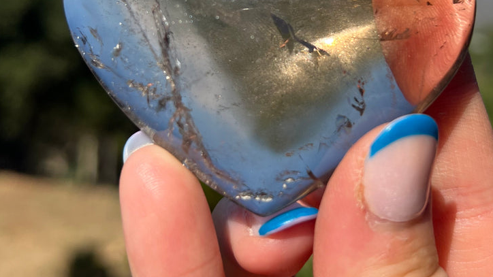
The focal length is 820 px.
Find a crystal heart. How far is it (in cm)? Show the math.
Position in the image: (265, 26)
Opposite edges: (69, 24), (470, 30)
Size in the image = sqrt((470 - 69)**2 + (30 - 24)**2) = 401 px
True size ~ 6.7 cm
Depth = focal length * true size / size in the image = 820 * 6.7 / 401 = 13.7 cm
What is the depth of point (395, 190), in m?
0.126
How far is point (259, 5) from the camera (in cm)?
13.4
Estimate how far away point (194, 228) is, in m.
0.142
